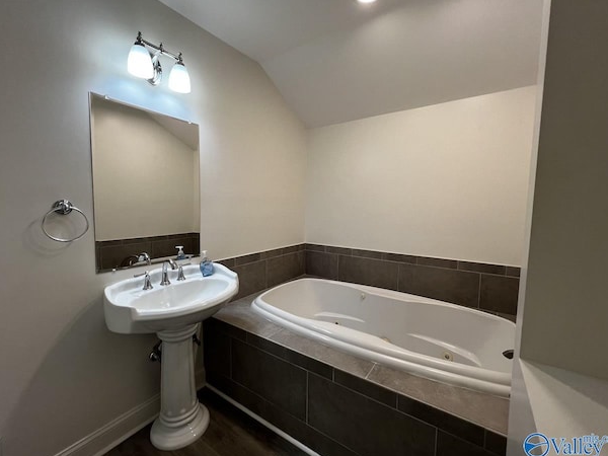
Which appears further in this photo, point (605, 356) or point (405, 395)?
point (405, 395)

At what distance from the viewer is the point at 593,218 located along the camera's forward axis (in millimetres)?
483

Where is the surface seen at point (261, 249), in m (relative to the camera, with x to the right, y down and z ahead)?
(-0.38, 0.19, 2.25)

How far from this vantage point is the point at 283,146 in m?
2.36

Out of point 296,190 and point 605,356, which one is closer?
point 605,356

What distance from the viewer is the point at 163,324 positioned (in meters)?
1.13

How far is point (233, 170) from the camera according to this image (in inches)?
75.7

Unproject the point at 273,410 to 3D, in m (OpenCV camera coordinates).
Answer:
(-0.18, 1.04, 1.45)

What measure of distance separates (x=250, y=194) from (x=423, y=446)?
71.2 inches

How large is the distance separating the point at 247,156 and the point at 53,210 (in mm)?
1239

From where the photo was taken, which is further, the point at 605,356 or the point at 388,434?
the point at 388,434

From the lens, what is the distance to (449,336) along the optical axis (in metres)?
1.91

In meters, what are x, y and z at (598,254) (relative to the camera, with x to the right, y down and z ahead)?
(0.55, 0.05, 0.49)

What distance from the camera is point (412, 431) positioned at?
3.40 feet

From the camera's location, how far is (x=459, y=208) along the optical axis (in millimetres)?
1963

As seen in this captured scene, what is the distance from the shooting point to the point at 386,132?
2206 millimetres

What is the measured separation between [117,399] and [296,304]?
1.39 meters

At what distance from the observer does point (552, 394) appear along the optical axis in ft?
1.60

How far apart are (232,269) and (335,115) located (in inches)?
65.2

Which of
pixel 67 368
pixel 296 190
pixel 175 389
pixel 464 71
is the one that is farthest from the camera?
pixel 296 190

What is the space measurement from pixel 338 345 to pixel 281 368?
1.12 ft

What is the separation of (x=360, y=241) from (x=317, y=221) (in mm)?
497

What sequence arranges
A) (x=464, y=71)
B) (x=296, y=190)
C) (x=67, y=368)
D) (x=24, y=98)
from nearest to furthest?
1. (x=24, y=98)
2. (x=67, y=368)
3. (x=464, y=71)
4. (x=296, y=190)
